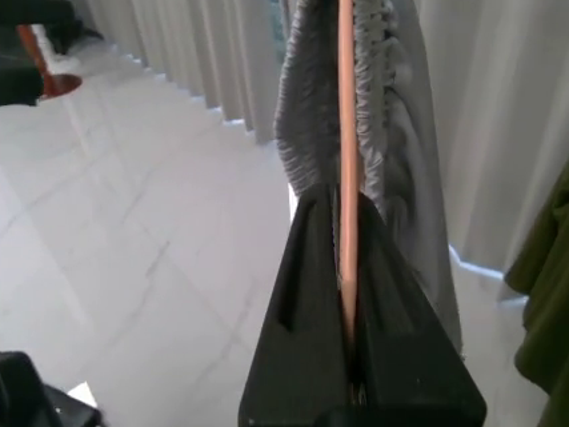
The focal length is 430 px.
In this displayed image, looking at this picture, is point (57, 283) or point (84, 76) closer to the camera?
point (57, 283)

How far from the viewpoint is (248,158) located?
2.075 m

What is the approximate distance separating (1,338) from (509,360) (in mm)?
1553

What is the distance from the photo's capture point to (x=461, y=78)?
1.175 metres

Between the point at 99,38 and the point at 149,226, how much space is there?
284.2 centimetres

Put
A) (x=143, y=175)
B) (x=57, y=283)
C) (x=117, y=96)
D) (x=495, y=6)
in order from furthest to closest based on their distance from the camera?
(x=117, y=96)
(x=143, y=175)
(x=57, y=283)
(x=495, y=6)

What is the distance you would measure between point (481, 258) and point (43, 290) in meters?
1.520

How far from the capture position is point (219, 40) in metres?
2.107

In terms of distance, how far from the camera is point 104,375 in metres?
1.261

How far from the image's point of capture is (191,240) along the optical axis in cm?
166.8

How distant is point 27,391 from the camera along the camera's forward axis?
0.495 meters

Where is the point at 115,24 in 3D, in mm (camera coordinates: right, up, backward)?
(-1302, 1456, -3321)

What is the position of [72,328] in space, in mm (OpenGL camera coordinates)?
(-682, -372, -1401)

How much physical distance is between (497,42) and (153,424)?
1313 millimetres

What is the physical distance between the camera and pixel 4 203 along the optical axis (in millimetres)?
1991

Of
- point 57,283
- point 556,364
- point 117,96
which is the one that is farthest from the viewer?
point 117,96

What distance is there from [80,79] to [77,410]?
2.625 meters

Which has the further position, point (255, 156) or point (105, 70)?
point (105, 70)

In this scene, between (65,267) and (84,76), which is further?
(84,76)

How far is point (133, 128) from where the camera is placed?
2.427 m

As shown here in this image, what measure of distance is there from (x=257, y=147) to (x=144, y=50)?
1516 millimetres

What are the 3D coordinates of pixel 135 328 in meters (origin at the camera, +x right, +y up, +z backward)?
(-0.471, -0.365, -1.374)

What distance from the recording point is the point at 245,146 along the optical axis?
7.103 ft
